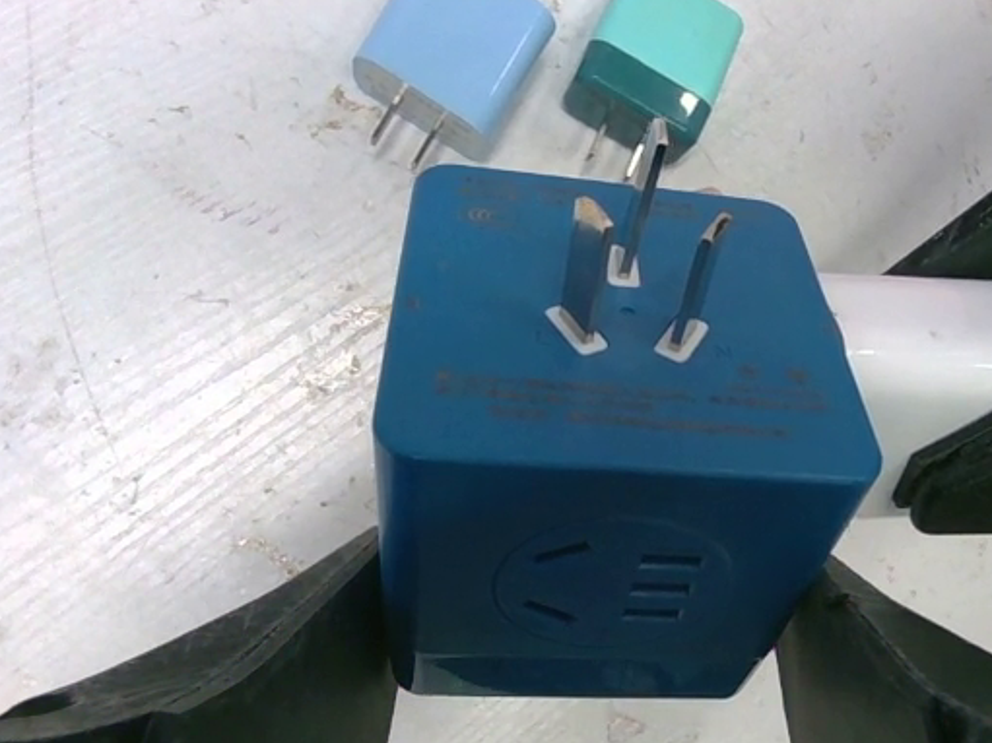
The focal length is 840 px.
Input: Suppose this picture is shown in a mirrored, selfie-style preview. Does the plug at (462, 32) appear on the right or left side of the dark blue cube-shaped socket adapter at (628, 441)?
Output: right
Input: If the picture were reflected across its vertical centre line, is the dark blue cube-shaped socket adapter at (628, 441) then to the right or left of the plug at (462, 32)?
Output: left
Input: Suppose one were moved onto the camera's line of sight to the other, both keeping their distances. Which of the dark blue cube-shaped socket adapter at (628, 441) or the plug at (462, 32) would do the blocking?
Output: the dark blue cube-shaped socket adapter
